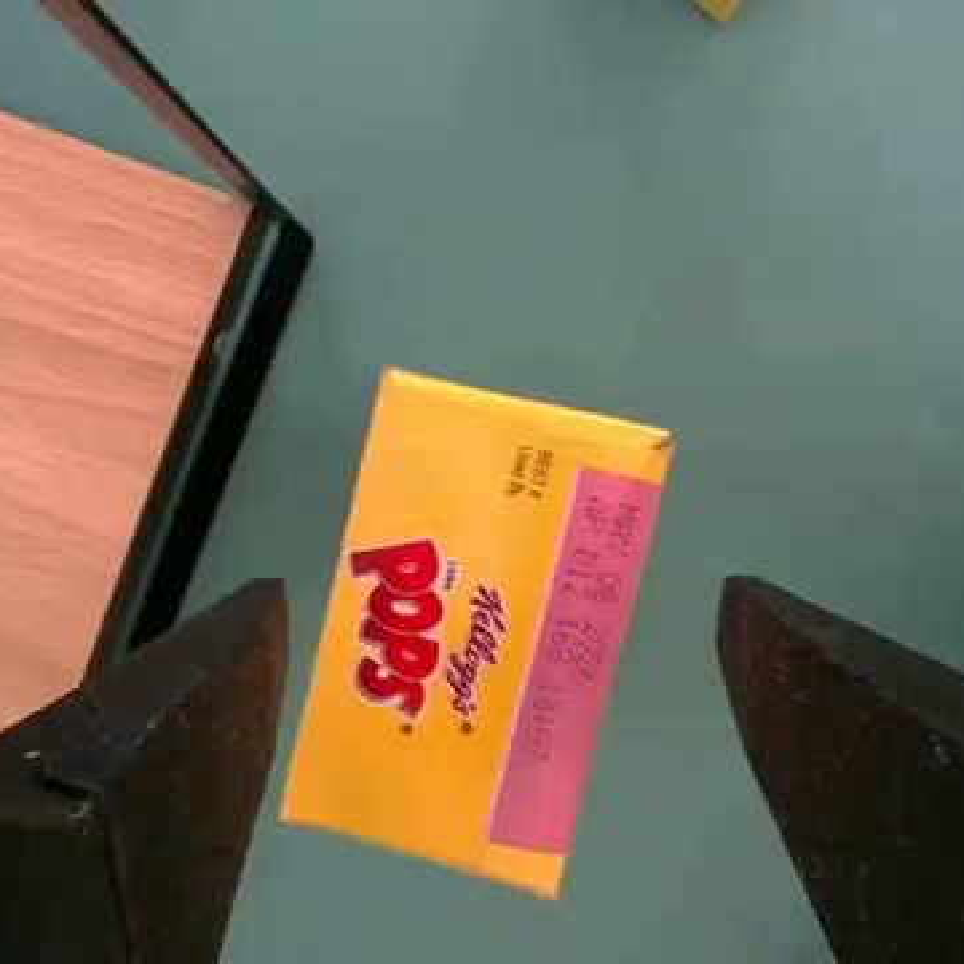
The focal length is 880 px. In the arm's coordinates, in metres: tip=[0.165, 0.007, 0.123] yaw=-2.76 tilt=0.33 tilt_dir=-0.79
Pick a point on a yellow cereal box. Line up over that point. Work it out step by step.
Yellow cereal box: at (483, 625)
Going straight down, the gripper lands at: (528, 609)
Gap right in the picture ≈ -0.006 m
Gap up in the picture ≈ -0.002 m
Picture right, in the arm's axes = (cos(yaw), sin(yaw)) = (cos(-2.76), sin(-2.76)) = (-0.928, -0.372)
Picture up, in the arm's axes = (-sin(yaw), cos(yaw)) = (0.372, -0.928)
Move = gap right × picture right + gap up × picture up = -0.006 × (-0.928, -0.372) + (-0.002) × (0.372, -0.928) = (0.005, 0.004) m
New position = tip + move = (0.165, 0.007) + (0.005, 0.004) = (0.170, 0.011) m
Length of the move = √(0.005² + 0.004²) = 0.006 m
Lined up before the move (within 0.02 m)? 0.006 < 0.02, so yes
